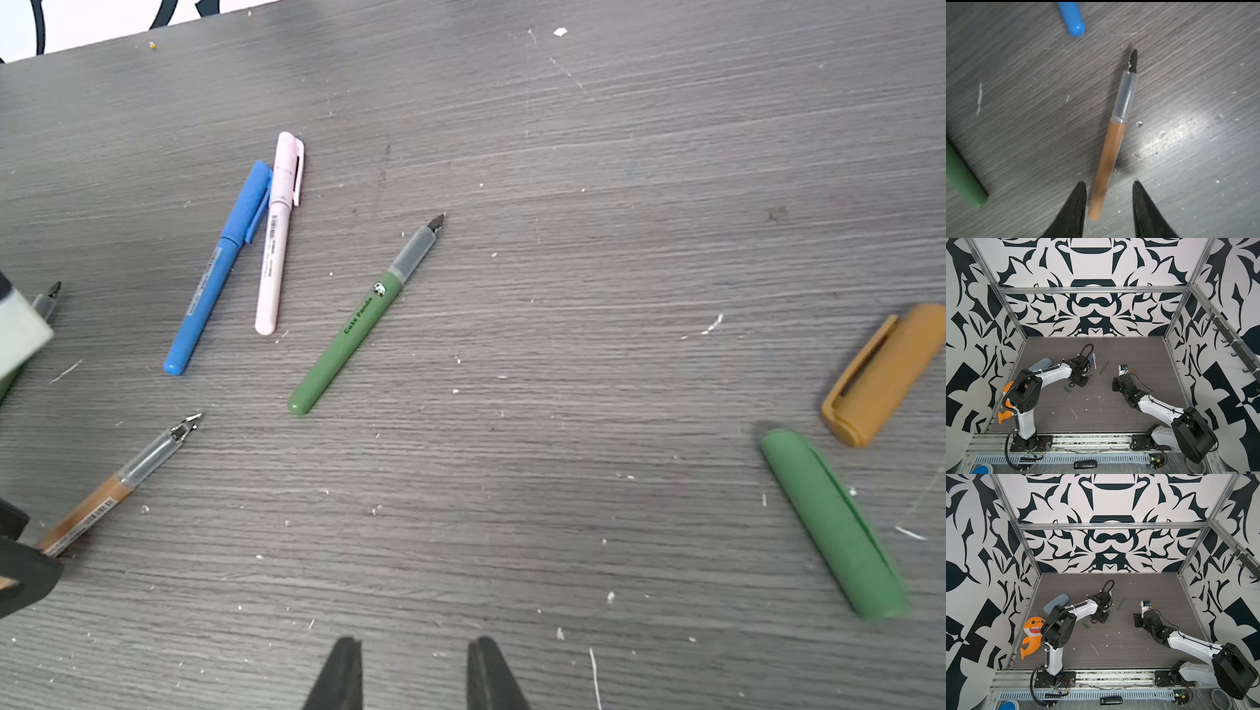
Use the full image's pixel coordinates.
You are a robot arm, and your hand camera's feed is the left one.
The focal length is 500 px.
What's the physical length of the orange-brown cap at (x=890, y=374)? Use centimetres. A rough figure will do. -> close to 6 cm
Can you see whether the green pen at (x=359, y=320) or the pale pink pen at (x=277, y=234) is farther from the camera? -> The pale pink pen, by depth.
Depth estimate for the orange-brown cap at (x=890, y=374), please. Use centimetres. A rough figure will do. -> 18 cm, roughly.
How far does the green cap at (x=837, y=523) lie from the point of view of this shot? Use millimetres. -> 161 mm from the camera.
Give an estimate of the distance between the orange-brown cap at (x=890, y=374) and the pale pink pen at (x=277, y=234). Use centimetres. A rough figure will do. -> Roughly 28 cm.
